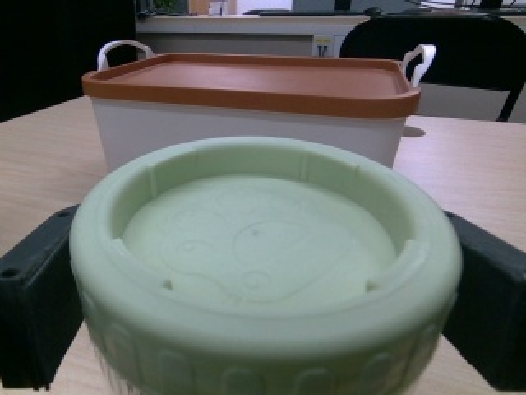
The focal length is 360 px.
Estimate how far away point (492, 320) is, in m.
0.068
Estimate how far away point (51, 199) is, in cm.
31.3
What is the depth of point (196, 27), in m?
1.632
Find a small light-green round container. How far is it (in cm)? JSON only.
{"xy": [267, 259], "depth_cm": 7.9}
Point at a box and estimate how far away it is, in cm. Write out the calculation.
Position in the image: (171, 99)
Edge pixels: (94, 111), (416, 107)
Size in the image = sqrt((416 - 94)**2 + (111 - 107)**2) = 322 px
Real size ~ 23.5 cm
Distance = focal length * real size / size in the image = 360 * 23.5 / 322 = 26.3 cm
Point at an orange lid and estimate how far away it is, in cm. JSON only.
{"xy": [369, 78], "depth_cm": 30.4}
